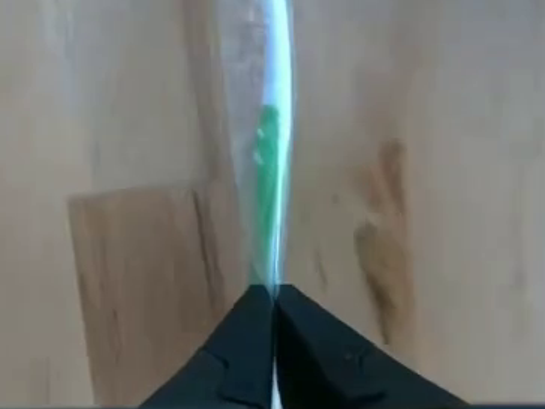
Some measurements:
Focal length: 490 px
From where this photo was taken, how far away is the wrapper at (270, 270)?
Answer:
12.3 cm.
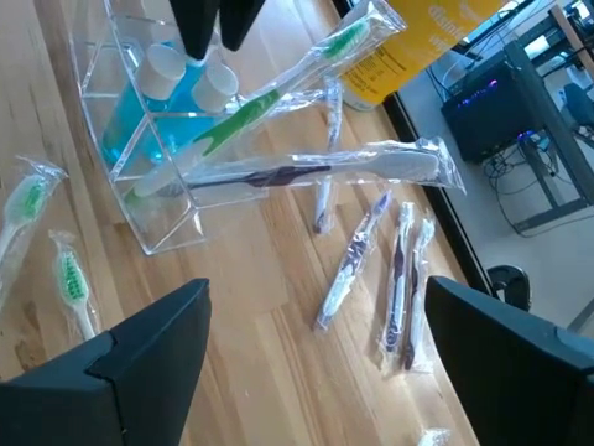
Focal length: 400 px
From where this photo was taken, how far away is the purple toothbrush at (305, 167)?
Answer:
22.8 cm.
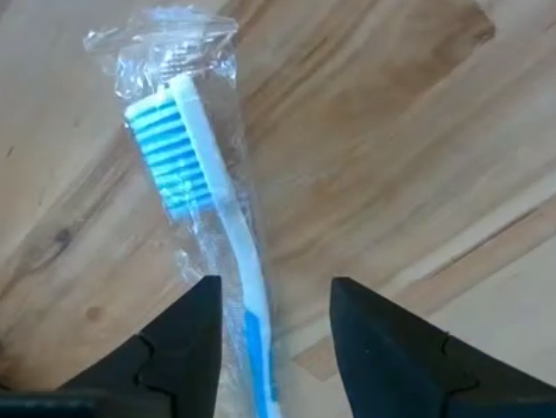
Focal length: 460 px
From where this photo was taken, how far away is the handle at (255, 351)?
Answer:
13.5 cm.
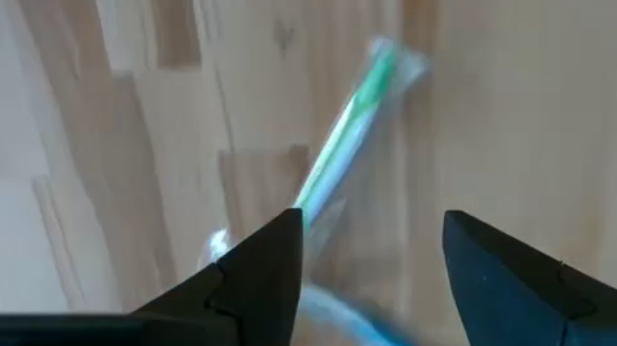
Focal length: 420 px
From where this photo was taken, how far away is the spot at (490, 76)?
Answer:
16.7 cm.
